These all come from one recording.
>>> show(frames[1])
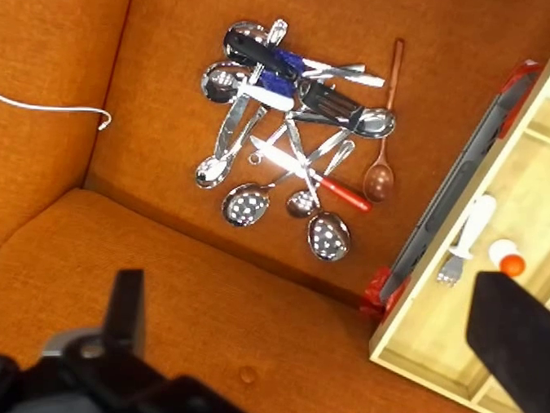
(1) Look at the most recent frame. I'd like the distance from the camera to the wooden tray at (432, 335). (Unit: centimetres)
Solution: approximately 88.8 centimeters
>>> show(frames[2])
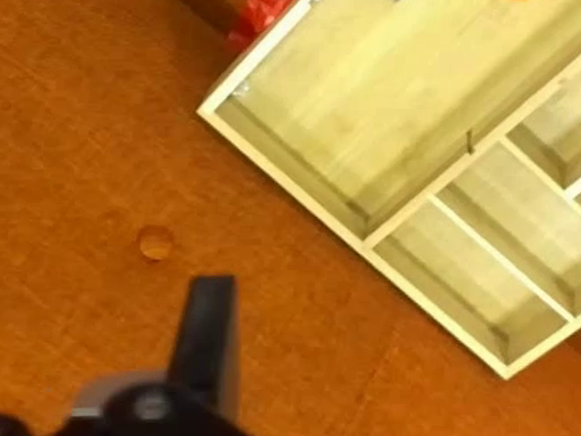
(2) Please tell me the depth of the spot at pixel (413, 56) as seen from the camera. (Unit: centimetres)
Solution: approximately 65.3 centimeters
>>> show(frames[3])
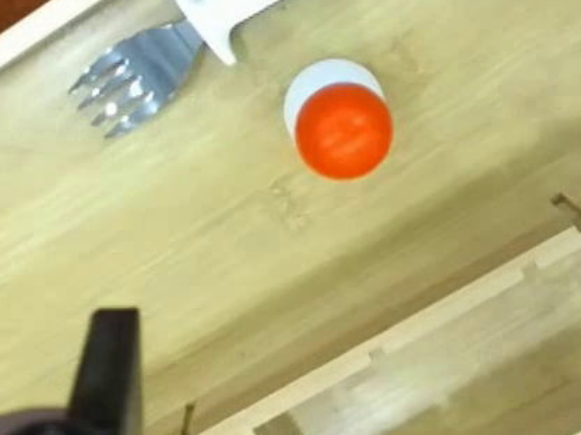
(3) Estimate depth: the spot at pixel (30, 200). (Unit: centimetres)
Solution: approximately 37.3 centimeters
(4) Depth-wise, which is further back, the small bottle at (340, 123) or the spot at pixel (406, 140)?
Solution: the spot at pixel (406, 140)
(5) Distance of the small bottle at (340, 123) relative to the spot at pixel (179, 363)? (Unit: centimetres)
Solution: approximately 13.5 centimeters
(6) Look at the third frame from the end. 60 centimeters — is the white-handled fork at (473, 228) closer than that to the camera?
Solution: no
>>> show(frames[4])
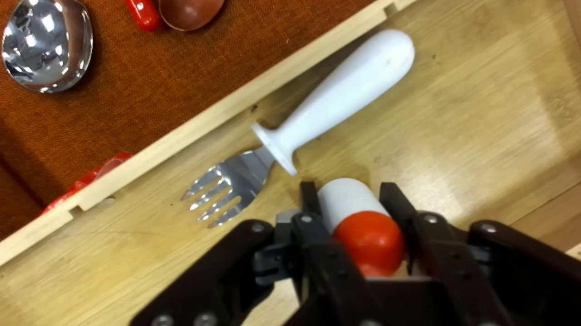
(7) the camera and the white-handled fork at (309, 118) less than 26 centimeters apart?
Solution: yes
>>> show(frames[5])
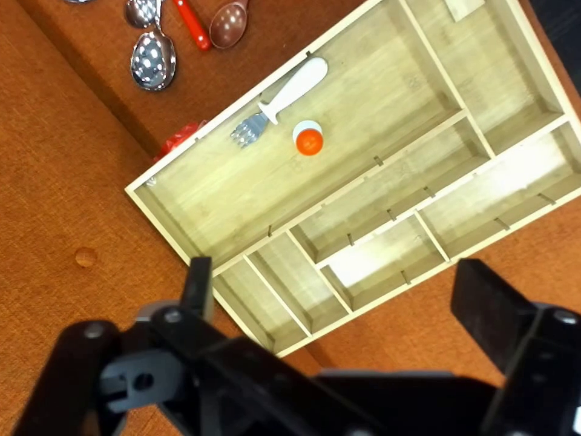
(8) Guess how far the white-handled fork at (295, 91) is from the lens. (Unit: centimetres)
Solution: approximately 49.6 centimeters
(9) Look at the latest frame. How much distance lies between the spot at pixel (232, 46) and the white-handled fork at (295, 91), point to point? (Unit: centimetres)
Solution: approximately 17.1 centimeters
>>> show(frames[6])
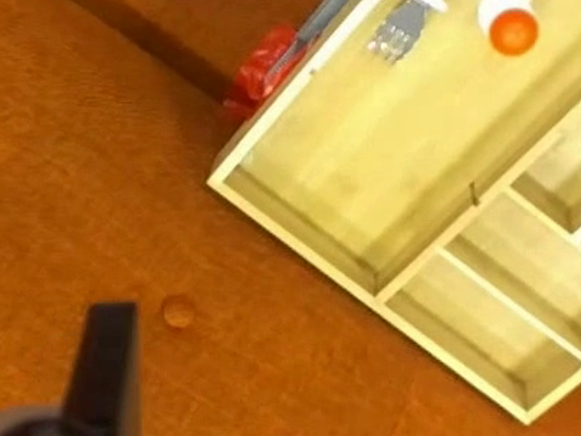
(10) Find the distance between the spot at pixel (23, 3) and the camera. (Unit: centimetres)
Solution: approximately 77.3 centimeters
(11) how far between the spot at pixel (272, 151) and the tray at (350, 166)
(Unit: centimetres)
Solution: approximately 5.7 centimeters
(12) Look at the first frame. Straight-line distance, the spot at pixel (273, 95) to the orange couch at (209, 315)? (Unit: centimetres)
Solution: approximately 33.8 centimeters
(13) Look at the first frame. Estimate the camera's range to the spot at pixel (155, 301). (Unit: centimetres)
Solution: approximately 84.9 centimeters
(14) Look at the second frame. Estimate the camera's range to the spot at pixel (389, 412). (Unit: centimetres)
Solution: approximately 68.2 centimeters
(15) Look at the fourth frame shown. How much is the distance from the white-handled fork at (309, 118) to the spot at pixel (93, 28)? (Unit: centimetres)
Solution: approximately 22.0 centimeters
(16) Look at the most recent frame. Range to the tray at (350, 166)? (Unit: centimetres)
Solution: approximately 76.2 centimeters
